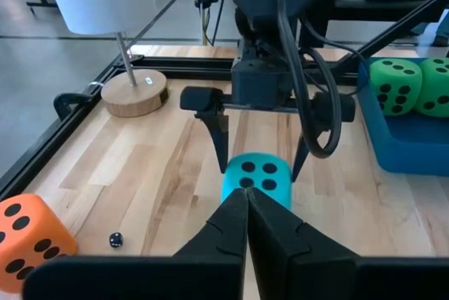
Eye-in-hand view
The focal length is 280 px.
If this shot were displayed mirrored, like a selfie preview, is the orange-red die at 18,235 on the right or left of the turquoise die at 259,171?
right
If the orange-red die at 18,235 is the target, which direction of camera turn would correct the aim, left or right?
left
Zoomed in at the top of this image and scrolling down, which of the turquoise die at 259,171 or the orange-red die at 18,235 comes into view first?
the turquoise die
